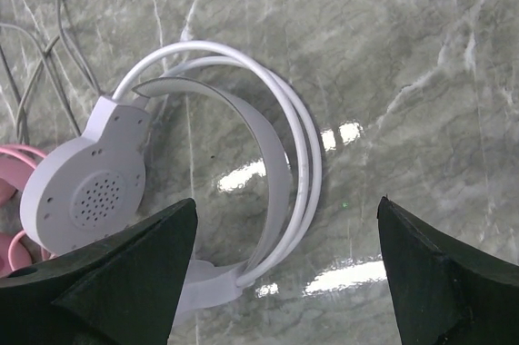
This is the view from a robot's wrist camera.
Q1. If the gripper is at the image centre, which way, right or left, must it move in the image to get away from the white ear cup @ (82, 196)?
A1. right

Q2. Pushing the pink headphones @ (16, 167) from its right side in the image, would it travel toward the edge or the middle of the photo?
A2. the edge

